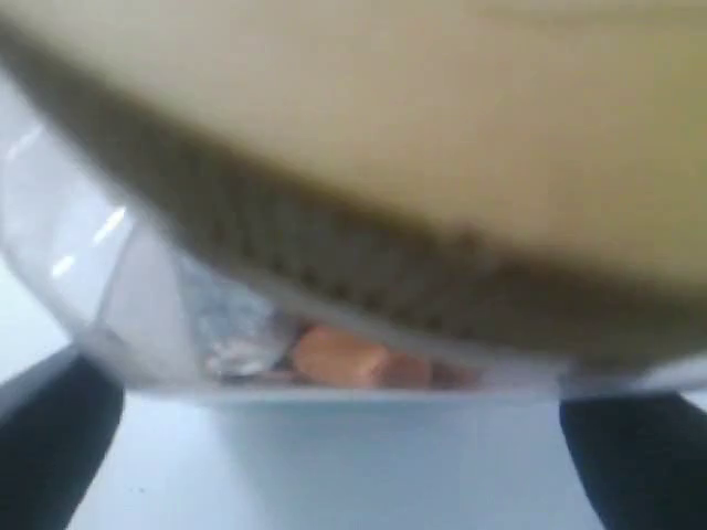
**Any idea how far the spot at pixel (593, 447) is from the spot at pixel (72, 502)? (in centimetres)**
8.0cm

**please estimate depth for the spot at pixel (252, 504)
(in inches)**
6.6in

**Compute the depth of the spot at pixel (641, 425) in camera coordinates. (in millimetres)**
92mm

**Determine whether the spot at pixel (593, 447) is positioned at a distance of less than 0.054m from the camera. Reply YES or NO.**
NO

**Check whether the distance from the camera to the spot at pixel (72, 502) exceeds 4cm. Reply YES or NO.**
YES

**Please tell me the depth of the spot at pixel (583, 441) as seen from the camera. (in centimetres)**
9.3cm

